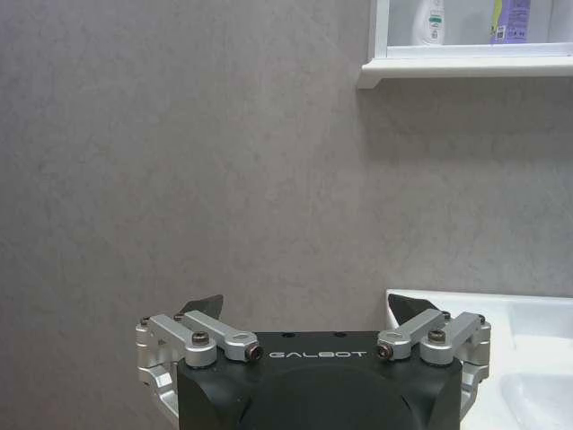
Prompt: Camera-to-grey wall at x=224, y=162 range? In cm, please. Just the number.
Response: 66.5

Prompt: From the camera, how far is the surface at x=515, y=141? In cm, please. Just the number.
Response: 59.8

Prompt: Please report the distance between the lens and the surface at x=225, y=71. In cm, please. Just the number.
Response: 63.4

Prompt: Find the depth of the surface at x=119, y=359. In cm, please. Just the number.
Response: 76.4

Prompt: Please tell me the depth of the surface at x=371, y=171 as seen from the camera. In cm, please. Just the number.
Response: 63.7

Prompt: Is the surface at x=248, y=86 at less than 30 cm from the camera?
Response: no

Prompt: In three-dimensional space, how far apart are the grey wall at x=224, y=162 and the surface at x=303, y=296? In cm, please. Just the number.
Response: 30.0

